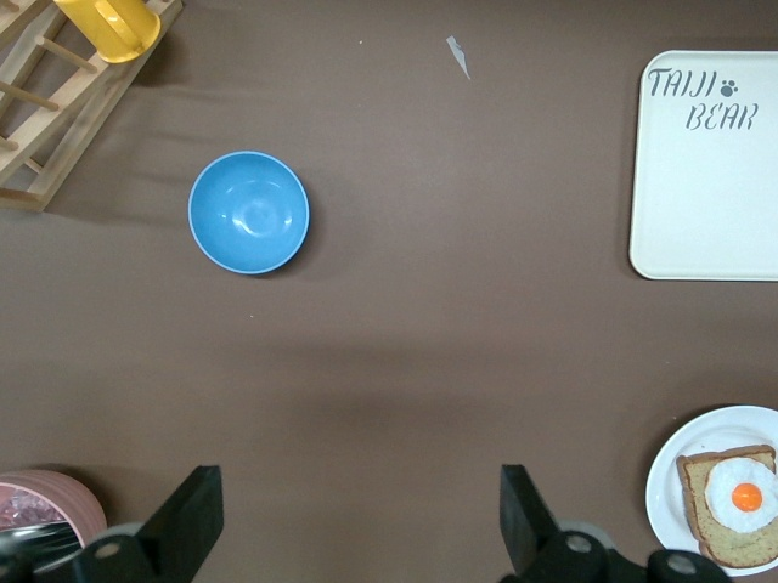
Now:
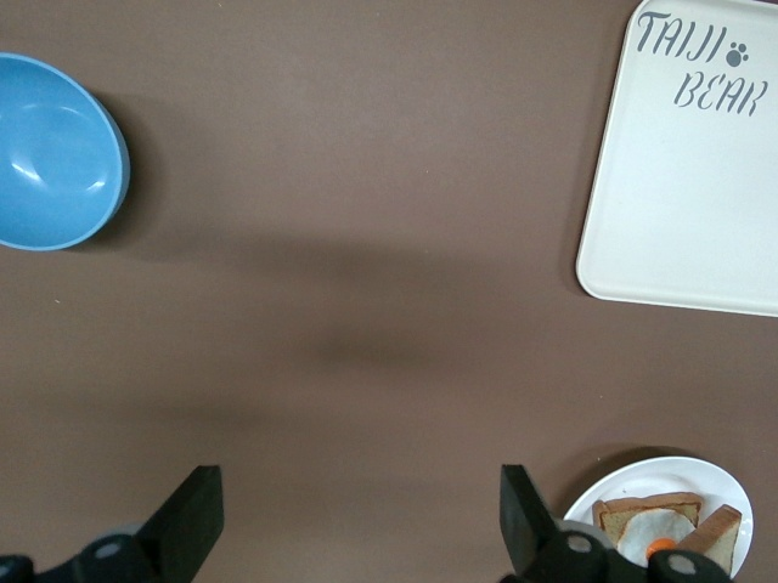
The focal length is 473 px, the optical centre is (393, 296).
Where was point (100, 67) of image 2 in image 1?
[283, 153]
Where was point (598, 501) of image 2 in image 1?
[680, 455]
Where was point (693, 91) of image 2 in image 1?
[699, 117]
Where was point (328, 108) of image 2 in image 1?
[434, 162]
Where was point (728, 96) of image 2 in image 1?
[728, 117]
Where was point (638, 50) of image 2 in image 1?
[652, 95]
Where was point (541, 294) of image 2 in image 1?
[605, 280]
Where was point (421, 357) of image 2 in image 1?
[516, 338]
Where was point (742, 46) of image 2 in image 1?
[731, 82]
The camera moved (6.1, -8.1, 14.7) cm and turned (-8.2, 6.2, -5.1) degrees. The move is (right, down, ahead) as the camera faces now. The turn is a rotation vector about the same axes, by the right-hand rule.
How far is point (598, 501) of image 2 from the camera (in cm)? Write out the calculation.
Match in image 1: (680, 455)
Lens distortion: small
Without the rotation = (680, 455) rotated by (8.2, -6.2, 5.1) degrees = (594, 396)
Disparity in y = 396 - 501 = -105 px
Pixels from centre = 396 - 296 = 100 px
Depth = (focal length × move down - pixels from centre × move ahead) / disparity = (473 × (-8.1) - 100 × 14.7) / (-105) = (-3831.3 - 1470) / (-105) = -5301.3 / (-105) = 50.5 cm
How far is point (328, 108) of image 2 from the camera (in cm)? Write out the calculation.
Match in image 1: (434, 162)
Lens distortion: small
Without the rotation = (434, 162) rotated by (8.2, -6.2, 5.1) degrees = (399, 88)
Disparity in x = 399 - 328 = 71 px
Pixels from centre = 399 - 393 = 6 px
Depth = (focal length × move right - pixels from centre × move ahead) / disparity = (473 × 6.1 - 6 × 14.7) / 71 = (2885.3 - 88.2) / 71 = 2797.1 / 71 = 39.4 cm
